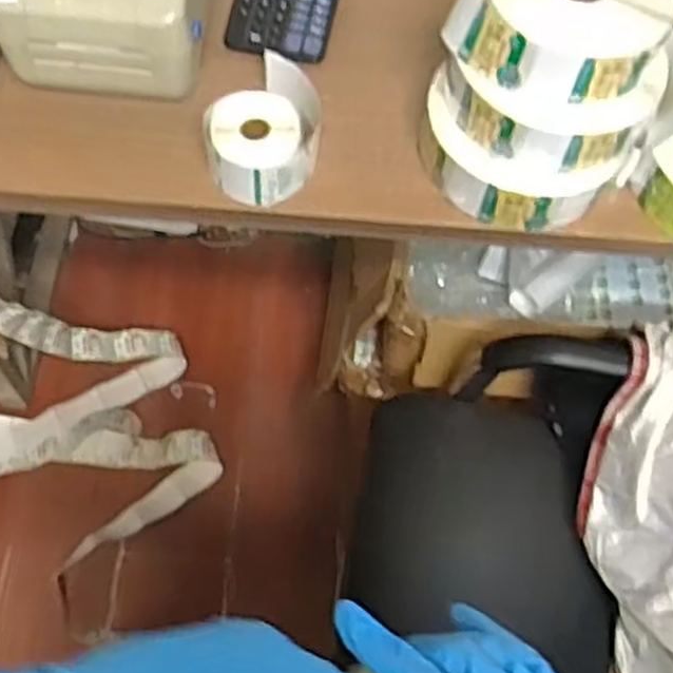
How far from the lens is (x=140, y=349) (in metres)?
1.466

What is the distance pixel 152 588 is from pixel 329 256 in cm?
68.7

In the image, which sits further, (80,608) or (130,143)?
(80,608)

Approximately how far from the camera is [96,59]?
0.809 m

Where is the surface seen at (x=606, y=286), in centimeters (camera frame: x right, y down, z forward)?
(40.3, -7.6, 125.3)

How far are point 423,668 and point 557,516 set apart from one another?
703 millimetres

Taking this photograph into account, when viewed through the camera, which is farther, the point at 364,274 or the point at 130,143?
the point at 364,274

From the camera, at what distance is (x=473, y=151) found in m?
0.816

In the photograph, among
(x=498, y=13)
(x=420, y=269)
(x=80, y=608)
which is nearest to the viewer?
(x=498, y=13)

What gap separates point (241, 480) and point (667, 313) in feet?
2.490

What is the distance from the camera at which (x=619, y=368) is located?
37.00 inches

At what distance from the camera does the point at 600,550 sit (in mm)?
981

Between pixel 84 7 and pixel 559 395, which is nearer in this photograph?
pixel 84 7

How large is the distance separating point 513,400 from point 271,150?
0.624m

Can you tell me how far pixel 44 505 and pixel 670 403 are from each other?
1024 mm

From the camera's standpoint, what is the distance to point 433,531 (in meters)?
1.094

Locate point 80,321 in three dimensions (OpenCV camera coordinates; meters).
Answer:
(-0.503, -0.031, 1.629)

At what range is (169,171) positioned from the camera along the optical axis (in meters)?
0.902

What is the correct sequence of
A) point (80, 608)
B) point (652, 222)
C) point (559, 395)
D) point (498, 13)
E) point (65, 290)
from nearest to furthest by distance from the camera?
point (498, 13) → point (652, 222) → point (559, 395) → point (80, 608) → point (65, 290)

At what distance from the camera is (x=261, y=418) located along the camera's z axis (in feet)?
5.121

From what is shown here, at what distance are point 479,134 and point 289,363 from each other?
2.912 feet

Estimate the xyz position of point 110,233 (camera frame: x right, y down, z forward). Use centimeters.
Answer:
(-45.5, -20.8, 165.5)

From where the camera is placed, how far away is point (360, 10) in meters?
1.015
